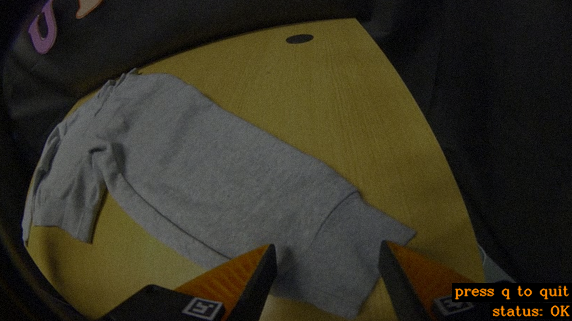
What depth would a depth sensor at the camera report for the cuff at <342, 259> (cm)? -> 14.5 cm.
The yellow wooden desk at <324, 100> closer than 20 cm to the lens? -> No.
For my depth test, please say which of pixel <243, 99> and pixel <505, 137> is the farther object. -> Pixel <505, 137>.
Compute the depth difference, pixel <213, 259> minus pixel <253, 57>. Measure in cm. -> -22.7 cm.
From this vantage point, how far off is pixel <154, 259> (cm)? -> 17.6 cm.
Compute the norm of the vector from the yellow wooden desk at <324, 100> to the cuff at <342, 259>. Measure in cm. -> 20.6 cm.
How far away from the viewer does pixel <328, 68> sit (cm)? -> 31.8 cm.
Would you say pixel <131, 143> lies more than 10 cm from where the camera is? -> Yes.
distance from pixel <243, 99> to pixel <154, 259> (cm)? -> 25.0 cm.
